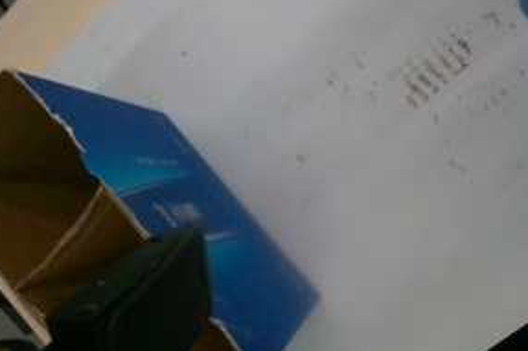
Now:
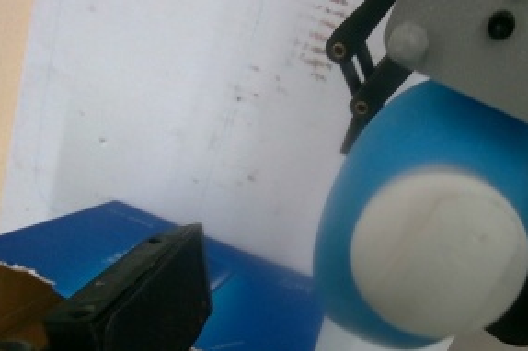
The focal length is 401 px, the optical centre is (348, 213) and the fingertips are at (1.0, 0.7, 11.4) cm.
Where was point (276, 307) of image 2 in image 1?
[267, 288]
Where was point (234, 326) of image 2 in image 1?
[225, 282]
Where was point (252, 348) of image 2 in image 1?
[235, 314]
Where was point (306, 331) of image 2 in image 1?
[285, 324]
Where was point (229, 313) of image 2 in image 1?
[224, 267]
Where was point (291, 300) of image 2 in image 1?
[282, 288]
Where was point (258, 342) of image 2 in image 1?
[241, 311]
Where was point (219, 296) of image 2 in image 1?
[222, 248]
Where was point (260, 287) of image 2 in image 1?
[258, 260]
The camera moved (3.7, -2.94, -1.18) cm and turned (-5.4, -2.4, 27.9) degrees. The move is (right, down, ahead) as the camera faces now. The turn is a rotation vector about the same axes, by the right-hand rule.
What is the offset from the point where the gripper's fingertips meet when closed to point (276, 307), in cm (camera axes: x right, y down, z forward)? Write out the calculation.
Same point in image 1: (267, 288)
Lens distortion: small
Corrected for the turn = (267, 288) rotated by (5.4, 2.4, -27.9) degrees = (319, 275)
Shift in x = 319 − 276 = 43 px
Pixels from centre = 319 − 348 = -29 px
Depth = (focal length × move right − pixels from centre × move ahead) / shift = (401 × 3.7 − (-29) × (-1.18)) / 43 = (1483.7 − 34.22) / 43 = 1449.48 / 43 = 33.7 cm
Right of the camera = (x − centre x) × depth / focal length = (276 − 348) × 33.7 / 401 = -6.1 cm
Down from the camera = (y − centre y) × depth / focal length = (307 − 213) × 33.7 / 401 = 7.9 cm
From the fingertips = (right, down, depth) − fingertips = (-6.1, 7.9, 33.7) − (1.0, 0.7, 11.4) = (-7.1, 7.2, 22.3) cm
Between the fingers? no
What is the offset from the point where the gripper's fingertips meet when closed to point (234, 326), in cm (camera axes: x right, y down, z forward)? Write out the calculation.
Same point in image 1: (225, 282)
Lens distortion: small
Corrected for the turn = (225, 282) rotated by (5.4, 2.4, -27.9) degrees = (281, 289)
Shift in x = 281 − 234 = 47 px
Pixels from centre = 281 − 348 = -67 px
Depth = (focal length × move right − pixels from centre × move ahead) / shift = (401 × 3.7 − (-67) × (-1.18)) / 47 = (1483.7 − 79.06) / 47 = 1404.64 / 47 = 29.9 cm
Right of the camera = (x − centre x) × depth / focal length = (234 − 348) × 29.9 / 401 = -8.5 cm
Down from the camera = (y − centre y) × depth / focal length = (326 − 213) × 29.9 / 401 = 8.4 cm
From the fingertips = (right, down, depth) − fingertips = (-8.5, 8.4, 29.9) − (1.0, 0.7, 11.4) = (-9.5, 7.7, 18.5) cm
Between the fingers? no
